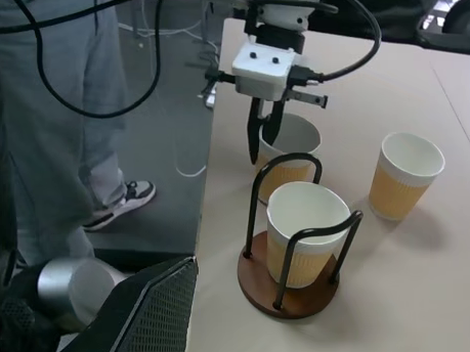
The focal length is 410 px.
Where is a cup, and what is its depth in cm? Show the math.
Pixel: (412, 162)
Endpoints: (396, 220), (417, 136)
Apparent size = √((417 − 396)² + (220 − 136)²) = 87 px
Actual size ≈ 10.0 cm
Depth = focal length × actual size ÷ apparent size = 410 × 10.0 ÷ 87 = 47.1 cm
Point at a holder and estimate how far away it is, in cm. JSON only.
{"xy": [272, 299], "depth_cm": 37.8}
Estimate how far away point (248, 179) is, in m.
0.47
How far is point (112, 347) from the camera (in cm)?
6.3
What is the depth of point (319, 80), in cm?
36.3
